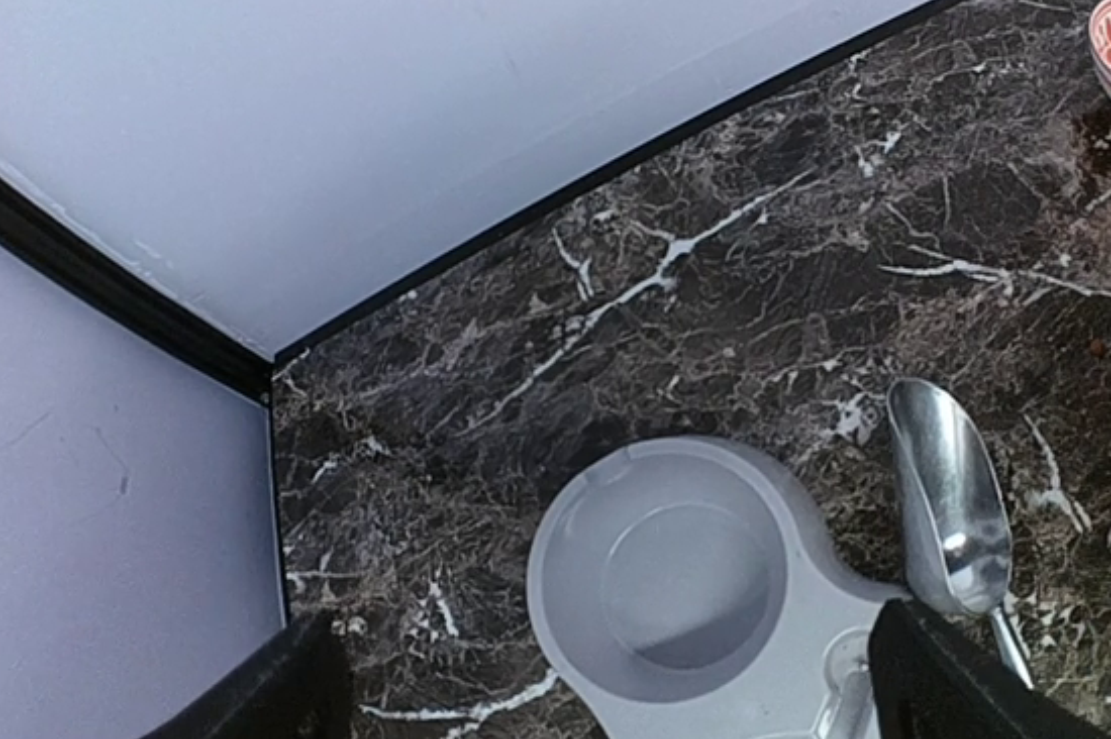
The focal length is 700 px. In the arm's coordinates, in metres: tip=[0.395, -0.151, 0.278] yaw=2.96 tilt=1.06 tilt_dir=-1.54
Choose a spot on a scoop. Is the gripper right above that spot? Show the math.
Scoop: at (952, 505)
Spot straight below the gripper: (791, 673)
Gap right in the image: about 0.079 m
Gap up in the image: about 0.062 m
Image right, in the arm's axes = (cos(yaw), sin(yaw)) = (cos(2.96), sin(2.96)) = (-0.984, 0.181)
Image up, in the arm's axes = (-sin(yaw), cos(yaw)) = (-0.181, -0.984)
Move = gap right * image right + gap up * image up = 0.079 * (-0.984, 0.181) + 0.062 * (-0.181, -0.984) = (-0.089, -0.047) m
New position = tip + move = (0.395, -0.151) + (-0.089, -0.047) = (0.306, -0.198) m
Distance to move = sqrt((-0.089)^2 + (-0.047)^2) = 0.101 m
Lined up (within 0.02 m)? 0.101 >= 0.02, so no
